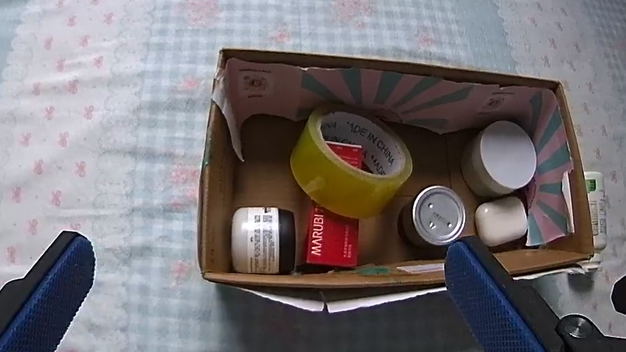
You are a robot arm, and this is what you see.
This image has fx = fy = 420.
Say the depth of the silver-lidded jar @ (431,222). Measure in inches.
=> The distance from the camera to the silver-lidded jar @ (431,222) is 13.0 inches.
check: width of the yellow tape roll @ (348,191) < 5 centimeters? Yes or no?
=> No
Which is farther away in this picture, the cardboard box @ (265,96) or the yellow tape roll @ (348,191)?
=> Between the cardboard box @ (265,96) and the yellow tape roll @ (348,191), the object deeper in the scene is the cardboard box.
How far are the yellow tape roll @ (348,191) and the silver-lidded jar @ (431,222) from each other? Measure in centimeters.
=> The 3D distance between the yellow tape roll @ (348,191) and the silver-lidded jar @ (431,222) comes to 8.9 centimeters.
